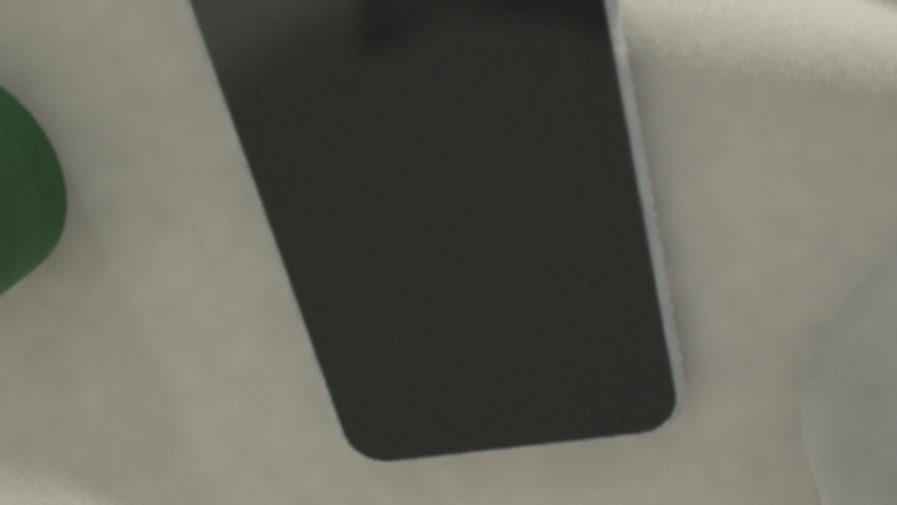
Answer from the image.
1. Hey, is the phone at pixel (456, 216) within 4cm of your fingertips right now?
no
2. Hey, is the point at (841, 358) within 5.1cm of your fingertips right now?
no
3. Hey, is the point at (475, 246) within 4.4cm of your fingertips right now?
no
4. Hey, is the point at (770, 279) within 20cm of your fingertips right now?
yes
